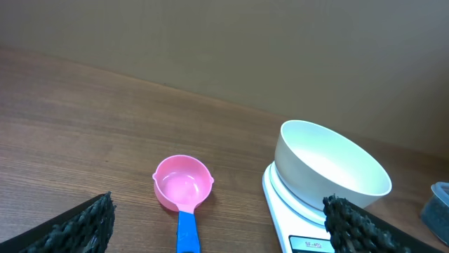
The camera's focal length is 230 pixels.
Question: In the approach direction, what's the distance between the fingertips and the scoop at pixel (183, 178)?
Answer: Approx. 18.8 cm.

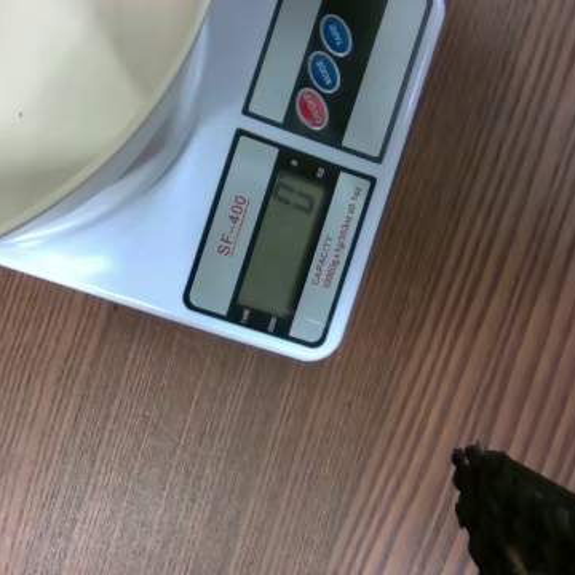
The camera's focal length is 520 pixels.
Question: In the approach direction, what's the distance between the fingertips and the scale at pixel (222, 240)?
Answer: Approx. 10.7 cm.

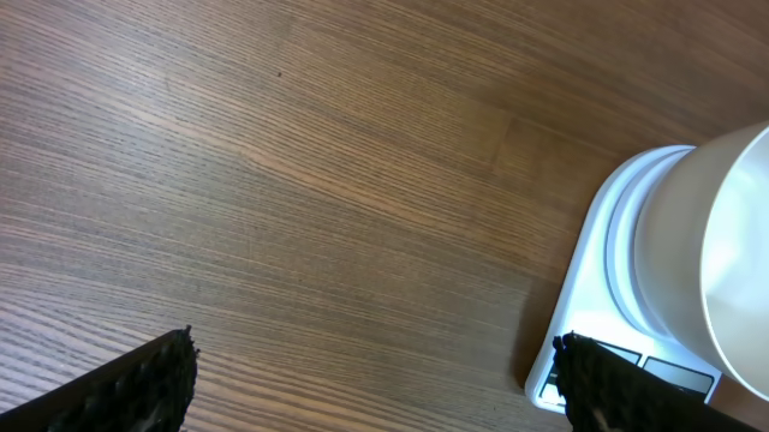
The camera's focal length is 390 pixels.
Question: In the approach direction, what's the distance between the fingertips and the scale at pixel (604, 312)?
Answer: Approx. 14.9 cm.

